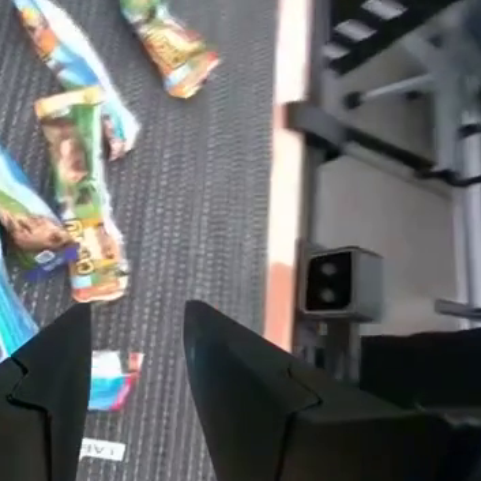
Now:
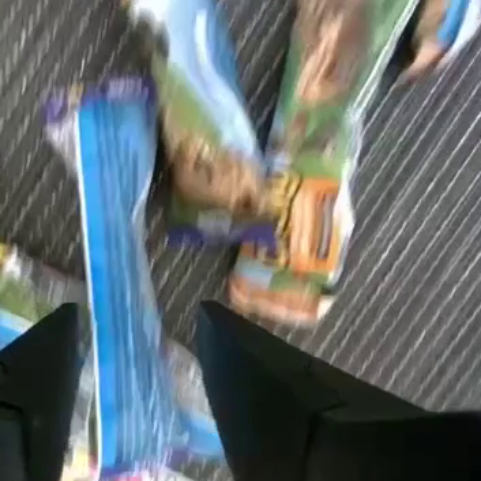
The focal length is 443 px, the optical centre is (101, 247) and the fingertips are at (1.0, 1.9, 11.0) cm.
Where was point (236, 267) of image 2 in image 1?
[71, 285]
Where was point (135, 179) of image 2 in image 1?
out of view
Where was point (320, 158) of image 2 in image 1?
[87, 207]
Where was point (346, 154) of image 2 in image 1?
[101, 202]
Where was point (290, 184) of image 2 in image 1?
[78, 225]
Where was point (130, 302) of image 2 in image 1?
[18, 325]
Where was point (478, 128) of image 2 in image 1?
[167, 176]
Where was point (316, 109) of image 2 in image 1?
[75, 185]
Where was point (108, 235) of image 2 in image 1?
out of view
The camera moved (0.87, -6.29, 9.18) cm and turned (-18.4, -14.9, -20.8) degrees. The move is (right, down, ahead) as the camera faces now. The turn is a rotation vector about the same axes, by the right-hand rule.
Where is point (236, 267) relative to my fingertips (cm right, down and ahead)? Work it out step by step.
Match in image 1: (71, 285)
Lens distortion: small
With the camera's turn undone = (71, 285) rotated by (18.4, 14.9, 20.8) degrees = (201, 150)
Parallax in y = 150 - 267 = -117 px
Pixels from centre = 150 - 247 = -97 px
Depth = (focal length · move down - pixels from centre · move ahead) / parallax = (443 · (-6.29) - (-97) · 9.18) / (-117) = (-2786.47 - (-890.46)) / (-117) = -1896.01 / (-117) = 16.2 cm
Right of the camera = (x - centre x) · depth / focal length = (236 - 101) · 16.2 / 443 = 4.9 cm
Down from the camera = (y - centre y) · depth / focal length = (267 - 247) · 16.2 / 443 = 0.7 cm
Offset = (right, down, depth) - fingertips = (4.9, 0.7, 16.2) - (1.0, 1.9, 11.0) = (3.9, -1.2, 5.2) cm
Is that point where the fingertips would close? no
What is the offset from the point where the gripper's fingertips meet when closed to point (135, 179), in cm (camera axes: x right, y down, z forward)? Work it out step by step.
Match in image 1: out of view, so can't triangulate
Depth by eye ≈ 13.4 cm
Right of the camera = (x - centre x) · depth / focal length = (135 - 101) · 13.4 / 443 = 1.0 cm
Down from the camera = (y - centre y) · depth / focal length = (179 - 247) · 13.4 / 443 = -2.1 cm
Offset = (right, down, depth) - fingertips = (1.0, -2.1, 13.4) - (1.0, 1.9, 11.0) = (0.0, -4.0, 2.4) cm
Is that point where the fingertips would close? no
